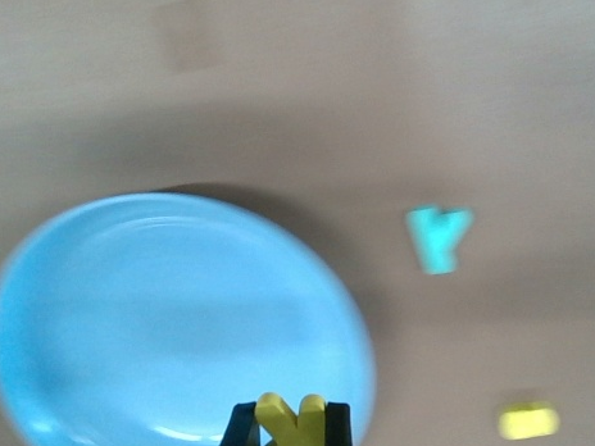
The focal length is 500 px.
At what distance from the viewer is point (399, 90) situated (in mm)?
226

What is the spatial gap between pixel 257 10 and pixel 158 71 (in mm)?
53

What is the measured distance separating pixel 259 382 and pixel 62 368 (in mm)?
110

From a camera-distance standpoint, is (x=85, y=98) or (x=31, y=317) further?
(x=31, y=317)

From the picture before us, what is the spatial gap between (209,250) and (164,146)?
0.055 m

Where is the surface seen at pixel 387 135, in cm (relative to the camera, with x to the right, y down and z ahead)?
(4.2, -4.1, 23.2)

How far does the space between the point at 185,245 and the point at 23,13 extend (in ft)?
0.417

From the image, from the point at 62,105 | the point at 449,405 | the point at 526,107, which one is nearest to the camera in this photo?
the point at 526,107

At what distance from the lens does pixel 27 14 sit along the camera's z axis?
0.234m

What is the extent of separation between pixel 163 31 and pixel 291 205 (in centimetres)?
9.8

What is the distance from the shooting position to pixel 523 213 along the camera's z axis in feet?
0.776

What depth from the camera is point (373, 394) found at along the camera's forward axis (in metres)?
0.274

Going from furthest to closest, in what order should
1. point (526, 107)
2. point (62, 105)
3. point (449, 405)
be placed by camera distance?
1. point (449, 405)
2. point (62, 105)
3. point (526, 107)

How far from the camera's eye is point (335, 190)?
0.797ft

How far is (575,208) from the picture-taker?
233 mm

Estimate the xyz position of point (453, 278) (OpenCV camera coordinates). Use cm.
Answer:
(8.0, 2.9, 25.0)

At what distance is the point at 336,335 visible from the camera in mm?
251

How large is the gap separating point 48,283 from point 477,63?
0.235 metres

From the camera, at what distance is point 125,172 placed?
0.251 m

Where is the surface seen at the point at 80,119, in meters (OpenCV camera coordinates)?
(-0.104, -0.049, 0.246)

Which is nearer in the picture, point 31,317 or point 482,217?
point 482,217

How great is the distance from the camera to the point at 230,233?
24.5 cm

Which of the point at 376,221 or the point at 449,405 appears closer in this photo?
the point at 376,221
